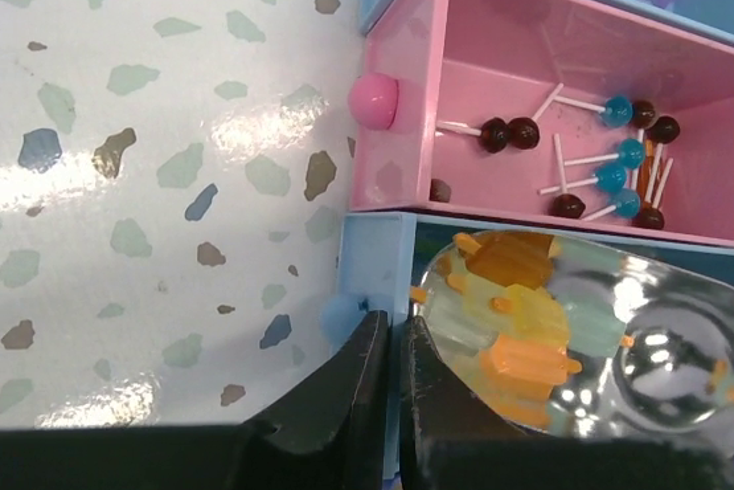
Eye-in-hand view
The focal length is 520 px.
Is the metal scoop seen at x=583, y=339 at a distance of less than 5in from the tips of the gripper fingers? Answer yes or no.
yes

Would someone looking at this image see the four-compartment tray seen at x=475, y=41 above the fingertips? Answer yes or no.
yes

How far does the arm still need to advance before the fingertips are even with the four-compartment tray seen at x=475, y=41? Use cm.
around 11.2cm

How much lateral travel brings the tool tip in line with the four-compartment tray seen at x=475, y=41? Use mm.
right by 29mm

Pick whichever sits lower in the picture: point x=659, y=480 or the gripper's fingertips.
point x=659, y=480

